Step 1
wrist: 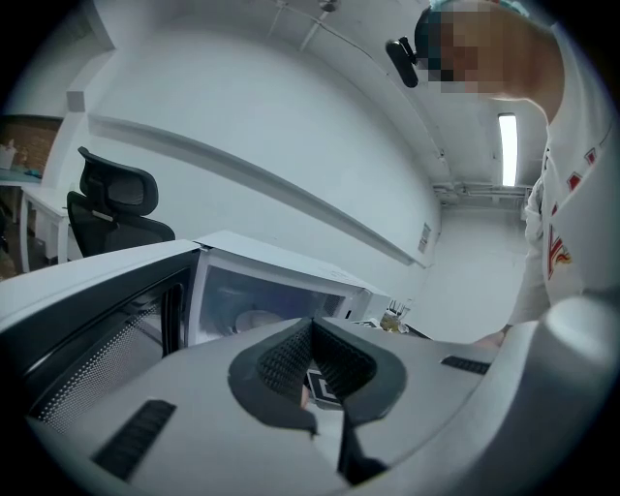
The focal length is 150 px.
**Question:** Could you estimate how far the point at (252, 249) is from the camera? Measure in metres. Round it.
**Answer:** Around 0.3 m.

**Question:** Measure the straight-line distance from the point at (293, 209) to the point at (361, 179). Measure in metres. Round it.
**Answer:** Around 0.8 m.

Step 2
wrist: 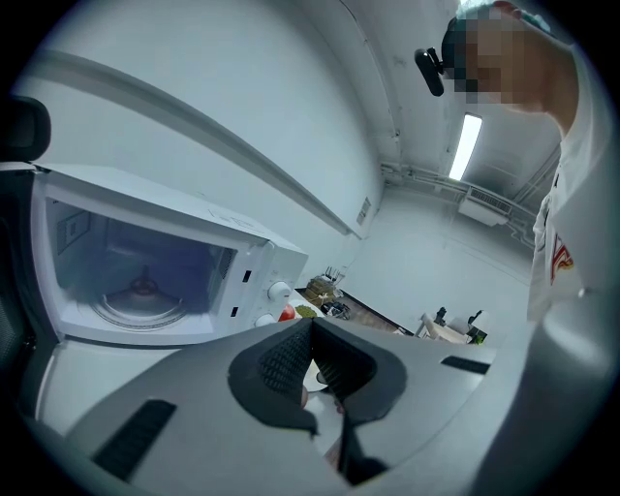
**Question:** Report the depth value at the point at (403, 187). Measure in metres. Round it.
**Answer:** Around 3.1 m.

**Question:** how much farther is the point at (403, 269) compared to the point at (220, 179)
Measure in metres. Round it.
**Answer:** Around 1.8 m.

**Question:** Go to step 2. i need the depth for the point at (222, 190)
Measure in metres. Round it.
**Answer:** Around 1.1 m.

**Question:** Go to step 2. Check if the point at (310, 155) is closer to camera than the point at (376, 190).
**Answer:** Yes.

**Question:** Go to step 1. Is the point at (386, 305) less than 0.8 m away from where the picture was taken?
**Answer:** Yes.

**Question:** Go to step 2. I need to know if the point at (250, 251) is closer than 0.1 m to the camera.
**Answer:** No.

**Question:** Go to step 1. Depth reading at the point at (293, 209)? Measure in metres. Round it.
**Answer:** Around 1.4 m.

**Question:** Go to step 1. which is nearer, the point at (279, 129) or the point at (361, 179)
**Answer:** The point at (279, 129).

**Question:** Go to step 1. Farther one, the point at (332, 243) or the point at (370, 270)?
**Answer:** The point at (370, 270).

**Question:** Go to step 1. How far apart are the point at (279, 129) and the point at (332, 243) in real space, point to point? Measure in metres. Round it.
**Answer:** Around 1.3 m.

